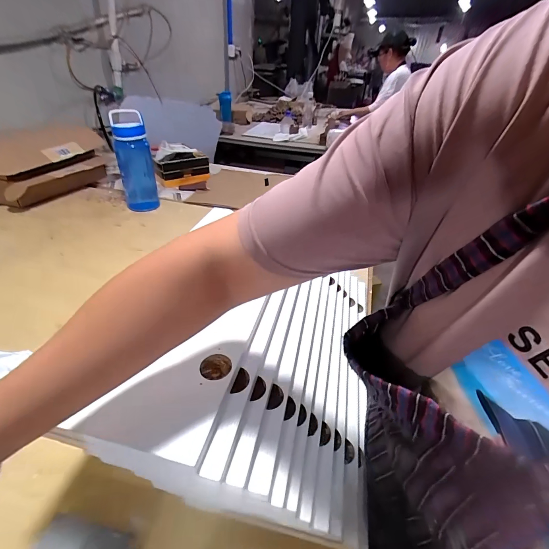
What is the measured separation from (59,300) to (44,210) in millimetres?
568

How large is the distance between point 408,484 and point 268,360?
0.593 ft

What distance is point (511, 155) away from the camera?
0.518 feet

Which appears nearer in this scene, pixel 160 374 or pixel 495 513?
pixel 495 513

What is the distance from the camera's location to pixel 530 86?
146 millimetres

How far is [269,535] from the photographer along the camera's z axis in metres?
0.35

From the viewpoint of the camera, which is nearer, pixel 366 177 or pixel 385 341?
pixel 366 177

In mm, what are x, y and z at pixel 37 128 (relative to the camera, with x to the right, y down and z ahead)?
(-875, -540, 1118)

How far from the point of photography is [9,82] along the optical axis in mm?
1227

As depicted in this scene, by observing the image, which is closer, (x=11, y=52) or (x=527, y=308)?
(x=527, y=308)

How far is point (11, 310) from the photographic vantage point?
62.2 centimetres

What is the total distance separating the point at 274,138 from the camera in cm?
223.6

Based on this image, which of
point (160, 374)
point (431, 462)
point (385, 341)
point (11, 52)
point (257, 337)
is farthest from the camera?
point (11, 52)

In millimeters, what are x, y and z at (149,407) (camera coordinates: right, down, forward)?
(-122, 130, 296)

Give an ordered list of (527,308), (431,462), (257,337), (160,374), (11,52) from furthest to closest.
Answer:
(11,52)
(257,337)
(160,374)
(431,462)
(527,308)

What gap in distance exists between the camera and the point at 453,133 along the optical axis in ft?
0.54

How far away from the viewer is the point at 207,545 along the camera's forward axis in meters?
0.34

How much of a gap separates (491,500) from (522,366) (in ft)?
0.27

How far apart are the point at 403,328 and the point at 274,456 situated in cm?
18.5

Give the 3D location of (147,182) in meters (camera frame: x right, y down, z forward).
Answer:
(-0.464, -0.337, 1.102)

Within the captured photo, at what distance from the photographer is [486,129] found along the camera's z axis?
6.22 inches

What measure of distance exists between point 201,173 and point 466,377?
137.0 centimetres

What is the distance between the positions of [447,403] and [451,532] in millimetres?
94
